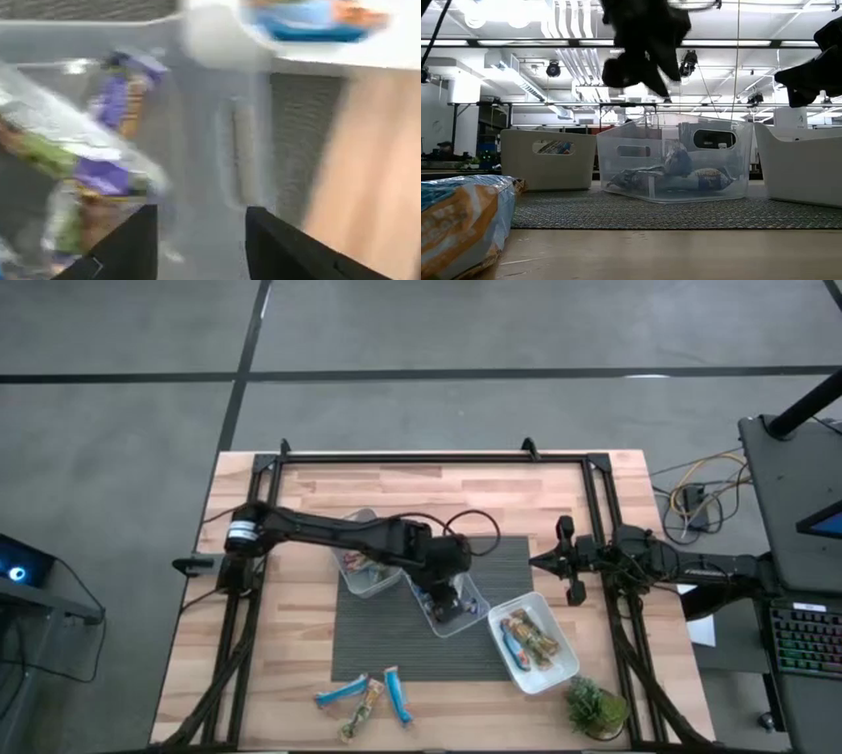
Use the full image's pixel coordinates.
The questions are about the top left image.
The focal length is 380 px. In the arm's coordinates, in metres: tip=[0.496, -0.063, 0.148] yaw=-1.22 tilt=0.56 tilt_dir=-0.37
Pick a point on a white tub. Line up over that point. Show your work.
White tub: pixel (200, 26)
Going straight down, the gripper lands at: (120, 203)
Gap right in the image: about 0.048 m
Gap up in the image: about 0.102 m
Image right, in the arm's axes = (cos(yaw), sin(yaw)) = (cos(-1.22), sin(-1.22)) = (0.344, -0.939)
Image up, in the arm's axes = (-sin(yaw), cos(yaw)) = (0.939, 0.344)
Move = gap right * image right + gap up * image up = 0.048 * (0.344, -0.939) + 0.102 * (0.939, 0.344) = (0.112, -0.010) m
New position = tip + move = (0.496, -0.063) + (0.112, -0.010) = (0.608, -0.073) m
Length of the move = sqrt(0.112^2 + (-0.010)^2) = 0.112 m
Lined up already (within 0.02 m)? 0.112 >= 0.02, so no
